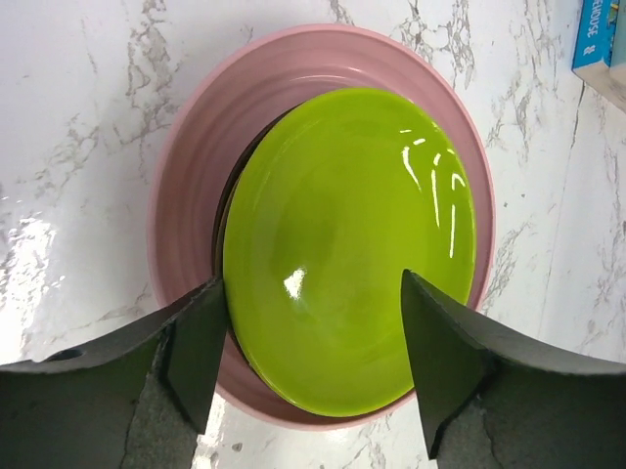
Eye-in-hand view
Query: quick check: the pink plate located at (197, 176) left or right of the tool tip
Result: Left.
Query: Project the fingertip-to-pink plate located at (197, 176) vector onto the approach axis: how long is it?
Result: About 0.041 m.
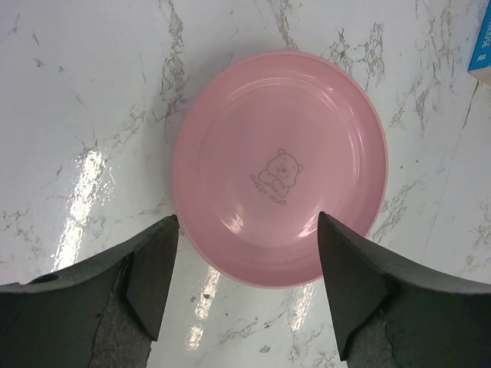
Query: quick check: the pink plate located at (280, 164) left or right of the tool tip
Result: Right.
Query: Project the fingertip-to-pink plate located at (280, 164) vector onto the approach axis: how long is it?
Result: About 0.110 m.
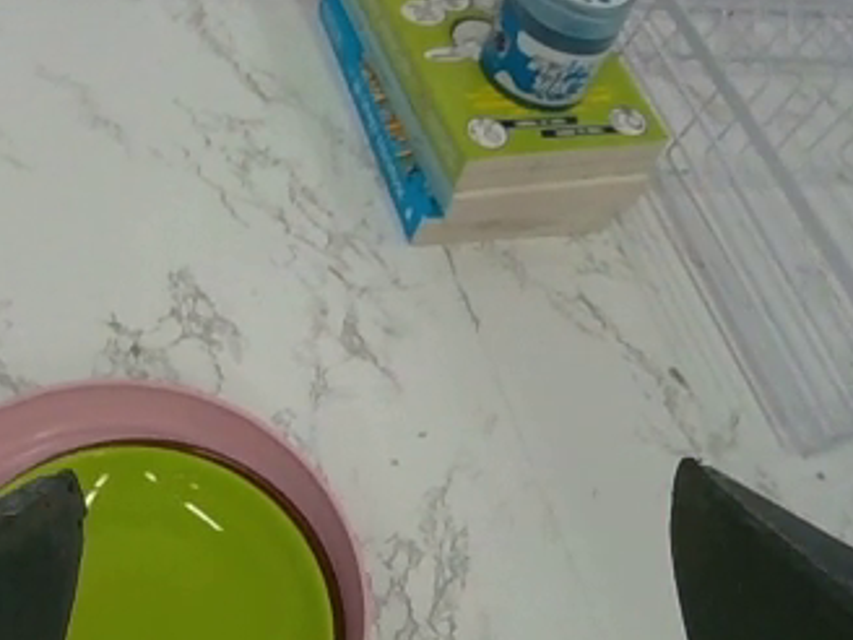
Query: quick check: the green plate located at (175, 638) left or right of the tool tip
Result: Left.
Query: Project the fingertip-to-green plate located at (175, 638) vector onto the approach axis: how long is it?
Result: About 0.094 m.
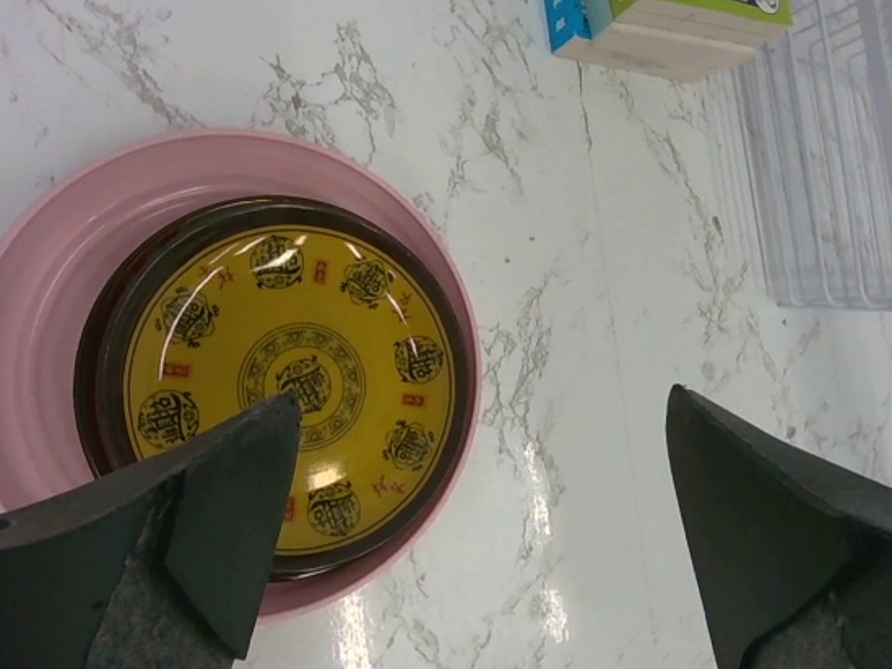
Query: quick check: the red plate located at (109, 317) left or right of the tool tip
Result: Left.
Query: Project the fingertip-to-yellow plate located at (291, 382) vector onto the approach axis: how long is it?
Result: About 0.074 m.
